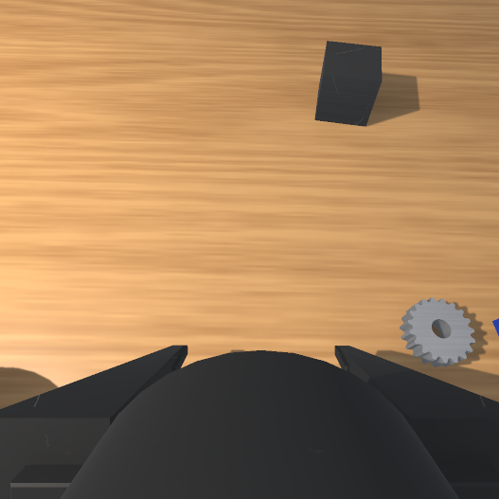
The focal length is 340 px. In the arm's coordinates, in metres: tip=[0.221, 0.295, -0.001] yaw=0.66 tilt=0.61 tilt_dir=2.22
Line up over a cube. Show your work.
Cube: at (348, 83)
Spot straight below the gripper: (260, 359)
Offset right in the image ≈ 0.057 m
Offset up in the image ≈ 0.173 m
Image right, in the arm's axes = (cos(yaw), sin(yaw)) = (cos(0.66), sin(0.66)) = (0.790, 0.613)
Image up, in the arm's axes = (-sin(yaw), cos(yaw)) = (-0.613, 0.790)
Move = offset right · image right + offset up · image up = 0.057 · (0.790, 0.613) + 0.173 · (-0.613, 0.790) = (-0.061, 0.172) m
Target = tip + move = (0.221, 0.295) + (-0.061, 0.172) = (0.160, 0.467) m
Distance to move = √((-0.061)² + 0.172²) = 0.182 m
Lined up already (within 0.02 m)? 0.182 ≥ 0.02, so no
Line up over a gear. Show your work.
Gear: at (446, 328)
Spot straight below the gripper: (260, 359)
Offset right in the image ≈ 0.095 m
Offset up in the image ≈ 0.015 m
Image right, in the arm's axes = (cos(yaw), sin(yaw)) = (cos(0.66), sin(0.66)) = (0.790, 0.613)
Image up, in the arm's axes = (-sin(yaw), cos(yaw)) = (-0.613, 0.790)
Move = offset right · image right + offset up · image up = 0.095 · (0.790, 0.613) + 0.015 · (-0.613, 0.790) = (0.066, 0.070) m
Target = tip + move = (0.221, 0.295) + (0.066, 0.070) = (0.287, 0.365) m
Distance to move = √(0.066² + 0.070²) = 0.096 m
Lined up already (within 0.02 m)? 0.096 ≥ 0.02, so no
